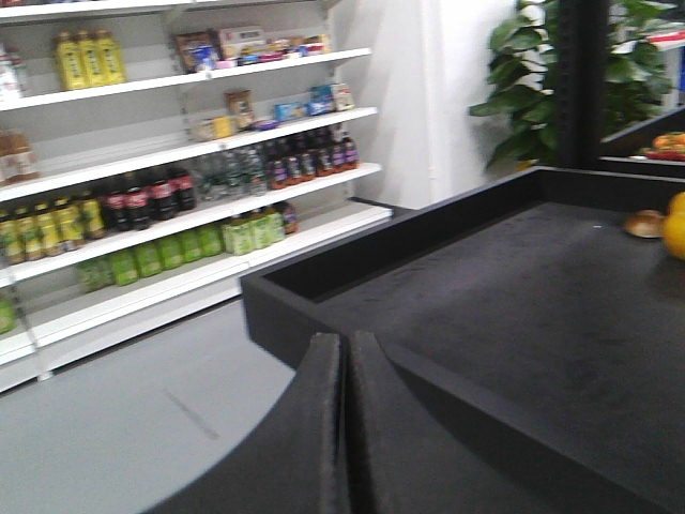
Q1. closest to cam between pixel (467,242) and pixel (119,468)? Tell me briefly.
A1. Should be pixel (467,242).

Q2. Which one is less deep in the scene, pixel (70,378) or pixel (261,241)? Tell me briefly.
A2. The nearer one is pixel (70,378).

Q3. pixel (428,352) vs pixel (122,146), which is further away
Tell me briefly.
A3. Pixel (122,146) is further.

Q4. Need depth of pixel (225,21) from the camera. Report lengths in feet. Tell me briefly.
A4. Maybe 8.5 feet.

